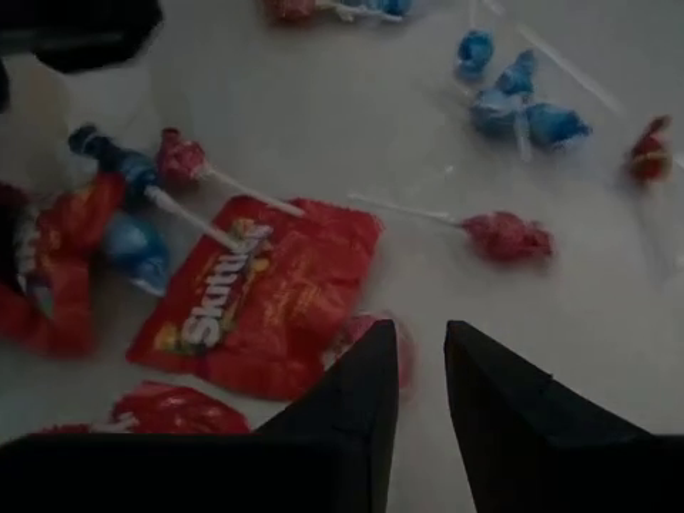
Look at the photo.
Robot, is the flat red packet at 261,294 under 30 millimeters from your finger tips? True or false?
false

